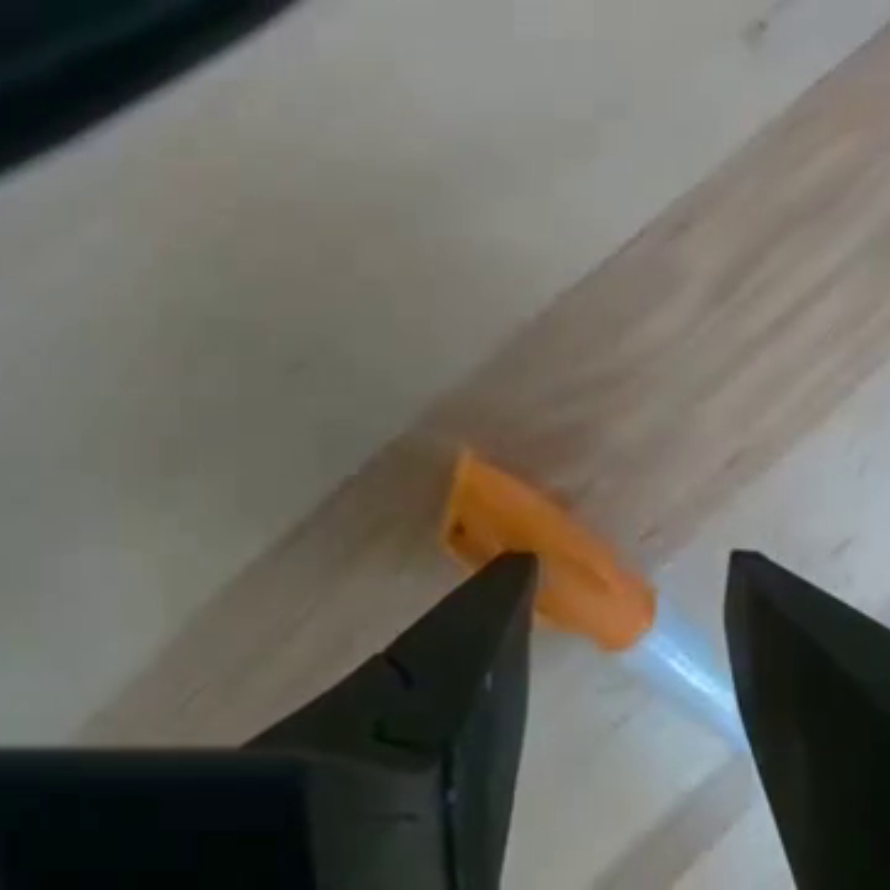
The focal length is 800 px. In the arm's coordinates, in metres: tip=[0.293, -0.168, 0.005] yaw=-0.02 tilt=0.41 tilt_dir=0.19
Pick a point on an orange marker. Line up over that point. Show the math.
Orange marker: pixel (599, 604)
Spot straight below the gripper: (603, 567)
Gap right in the picture ≈ -0.001 m
Gap up in the picture ≈ -0.005 m
Picture right, in the arm's axes = (cos(yaw), sin(yaw)) = (cos(-0.02), sin(-0.02)) = (1.000, -0.020)
Picture up, in the arm's axes = (-sin(yaw), cos(yaw)) = (0.020, 1.000)
Move = gap right · picture right + gap up · picture up = -0.001 · (1.000, -0.020) + (-0.005) · (0.020, 1.000) = (-0.001, -0.005) m
New position = tip + move = (0.293, -0.168) + (-0.001, -0.005) = (0.292, -0.173) m
Distance to move = √((-0.001)² + (-0.005)²) = 0.005 m
Lined up before the move (within 0.02 m)? 0.005 < 0.02, so yes
